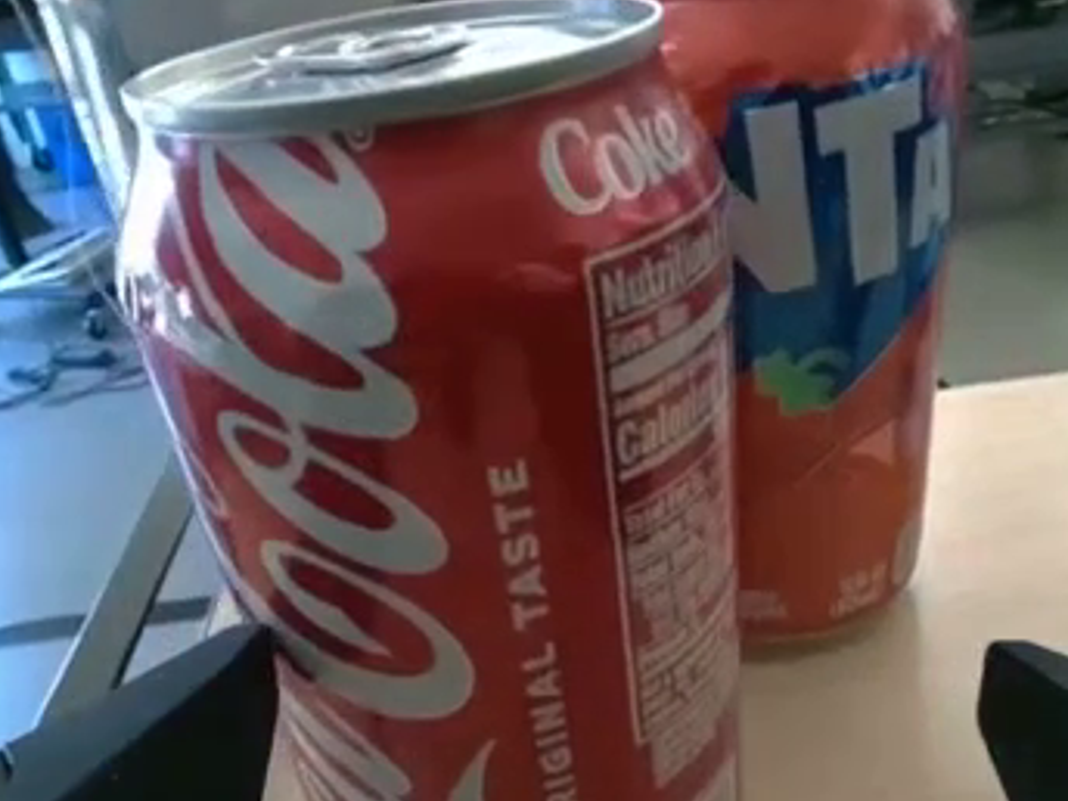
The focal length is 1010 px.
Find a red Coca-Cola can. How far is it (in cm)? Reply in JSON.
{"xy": [448, 476], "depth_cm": 9.1}
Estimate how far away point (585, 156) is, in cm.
8.7
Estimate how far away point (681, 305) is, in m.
0.095
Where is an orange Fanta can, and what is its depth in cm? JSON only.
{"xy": [821, 287], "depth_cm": 15.4}
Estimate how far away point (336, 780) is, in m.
0.119
